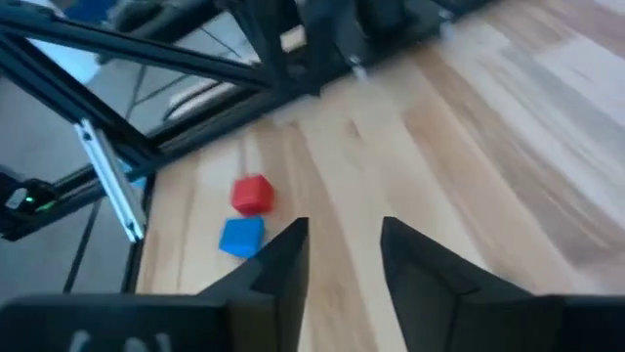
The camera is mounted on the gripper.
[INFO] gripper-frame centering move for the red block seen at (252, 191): 7cm to the left, 6cm down
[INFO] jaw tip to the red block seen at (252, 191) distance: 21cm
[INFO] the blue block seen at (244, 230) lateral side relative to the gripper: left
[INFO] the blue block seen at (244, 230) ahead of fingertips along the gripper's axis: 16cm
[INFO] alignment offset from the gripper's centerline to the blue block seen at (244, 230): 8cm to the left, 9cm down
